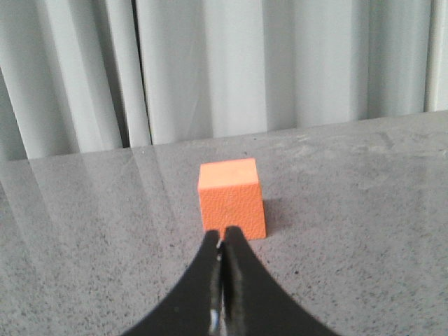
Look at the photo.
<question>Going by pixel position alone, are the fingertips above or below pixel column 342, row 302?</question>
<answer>Above</answer>
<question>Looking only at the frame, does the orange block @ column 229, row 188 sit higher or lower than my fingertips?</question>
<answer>Higher</answer>
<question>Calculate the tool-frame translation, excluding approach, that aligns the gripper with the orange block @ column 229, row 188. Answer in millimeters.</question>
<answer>Right by 3 mm; down by 64 mm</answer>
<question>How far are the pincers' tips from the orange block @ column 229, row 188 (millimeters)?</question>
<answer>About 198 mm</answer>
